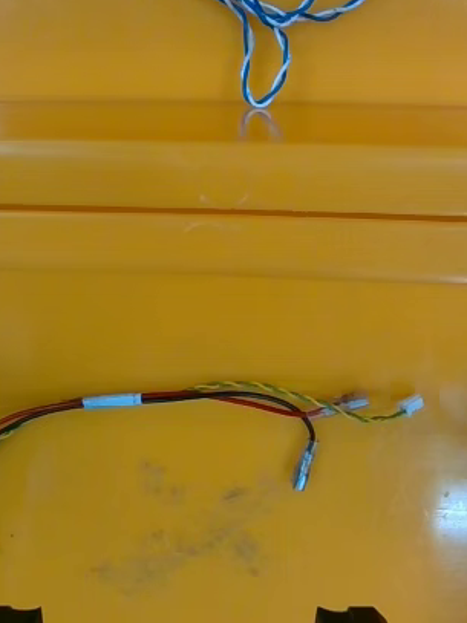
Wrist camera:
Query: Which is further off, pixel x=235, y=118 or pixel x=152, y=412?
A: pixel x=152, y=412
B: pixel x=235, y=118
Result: A
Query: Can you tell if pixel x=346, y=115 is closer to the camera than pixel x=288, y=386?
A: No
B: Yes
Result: B
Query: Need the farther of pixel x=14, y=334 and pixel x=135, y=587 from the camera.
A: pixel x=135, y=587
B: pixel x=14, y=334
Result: A
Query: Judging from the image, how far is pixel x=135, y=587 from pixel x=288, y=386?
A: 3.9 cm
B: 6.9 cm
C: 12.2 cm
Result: C
